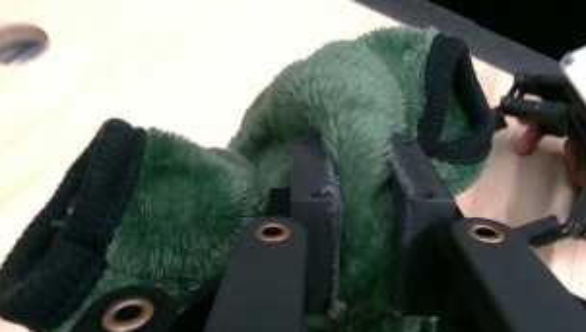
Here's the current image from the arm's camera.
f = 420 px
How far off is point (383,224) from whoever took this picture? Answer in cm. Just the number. 8.7
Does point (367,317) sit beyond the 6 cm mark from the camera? yes
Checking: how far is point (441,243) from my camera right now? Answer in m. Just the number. 0.075
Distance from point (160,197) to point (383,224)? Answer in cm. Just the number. 5.2
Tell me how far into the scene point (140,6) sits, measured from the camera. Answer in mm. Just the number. 400
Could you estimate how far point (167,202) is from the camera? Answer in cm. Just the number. 10.1
